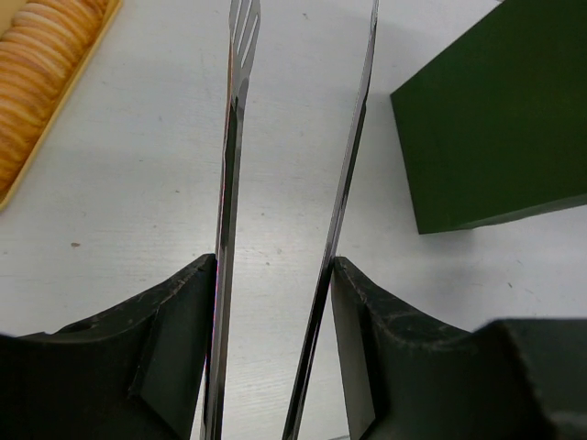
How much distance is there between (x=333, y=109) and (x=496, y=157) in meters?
0.20

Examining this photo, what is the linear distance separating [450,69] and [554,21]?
113mm

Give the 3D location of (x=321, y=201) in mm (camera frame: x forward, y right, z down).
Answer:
(440, 42, -27)

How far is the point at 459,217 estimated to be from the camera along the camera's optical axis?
42.8 centimetres

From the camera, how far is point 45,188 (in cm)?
32.6

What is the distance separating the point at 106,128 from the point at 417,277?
0.41 meters

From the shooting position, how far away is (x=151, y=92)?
1.261 feet

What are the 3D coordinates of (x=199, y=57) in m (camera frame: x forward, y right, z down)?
(0.415, -0.101, -0.193)

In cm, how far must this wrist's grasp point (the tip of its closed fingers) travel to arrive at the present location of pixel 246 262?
24.2

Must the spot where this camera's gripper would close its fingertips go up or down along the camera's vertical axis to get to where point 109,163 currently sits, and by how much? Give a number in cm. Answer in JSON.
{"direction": "up", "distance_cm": 7.6}

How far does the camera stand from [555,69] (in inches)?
12.48

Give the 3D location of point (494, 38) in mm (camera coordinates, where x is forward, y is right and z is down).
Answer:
(366, 214, -190)

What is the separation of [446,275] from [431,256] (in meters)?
0.04

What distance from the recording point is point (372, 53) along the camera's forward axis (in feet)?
1.71

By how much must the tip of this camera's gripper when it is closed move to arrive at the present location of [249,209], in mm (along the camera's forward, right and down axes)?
(251, -36, -32)

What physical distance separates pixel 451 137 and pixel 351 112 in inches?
5.28

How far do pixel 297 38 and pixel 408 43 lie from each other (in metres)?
0.20

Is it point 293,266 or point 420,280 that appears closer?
point 293,266

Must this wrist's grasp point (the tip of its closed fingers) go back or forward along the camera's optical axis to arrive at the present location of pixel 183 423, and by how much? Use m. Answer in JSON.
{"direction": "back", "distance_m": 0.048}

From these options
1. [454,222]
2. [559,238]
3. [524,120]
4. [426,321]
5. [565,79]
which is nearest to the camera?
[426,321]

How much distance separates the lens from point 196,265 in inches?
5.14

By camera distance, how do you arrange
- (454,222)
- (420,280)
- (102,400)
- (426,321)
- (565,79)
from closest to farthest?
(102,400), (426,321), (565,79), (454,222), (420,280)

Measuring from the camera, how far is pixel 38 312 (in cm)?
30.6

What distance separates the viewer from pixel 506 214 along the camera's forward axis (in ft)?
1.27

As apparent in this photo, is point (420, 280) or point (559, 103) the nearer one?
point (559, 103)

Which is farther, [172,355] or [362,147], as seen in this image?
[362,147]

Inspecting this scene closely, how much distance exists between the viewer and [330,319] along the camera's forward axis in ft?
1.35
